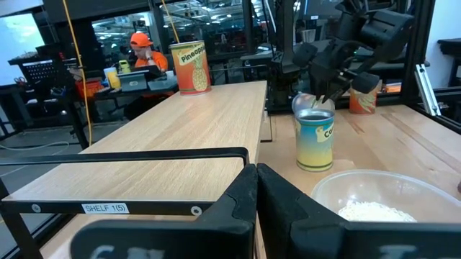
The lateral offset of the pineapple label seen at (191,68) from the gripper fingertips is 9.0 centimetres to the left.
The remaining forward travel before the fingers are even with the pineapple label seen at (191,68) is 36.7 centimetres.
